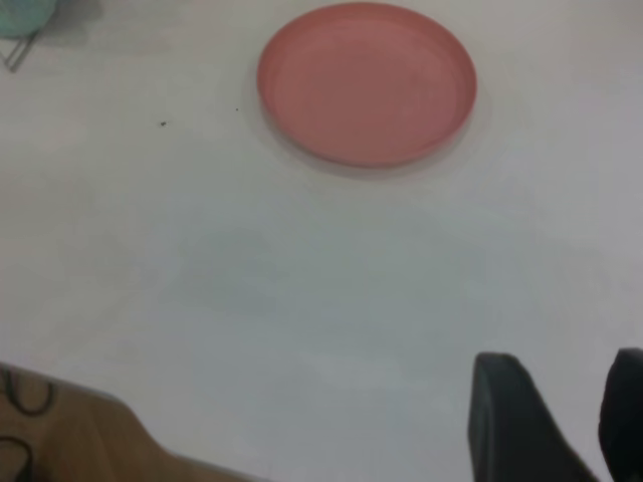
Q1. Where along the depth axis is the surface at (64, 351), counting from the camera (cm)?
A1. approx. 45 centimeters

Q2. Is the surface at (573, 42) more than 47 centimeters from where the picture was taken?
A2. yep

Q3. Depth to the pink plate at (368, 83), please. Use cm. It may not be in the frame, in which case answer null.
A3. approx. 58 centimeters

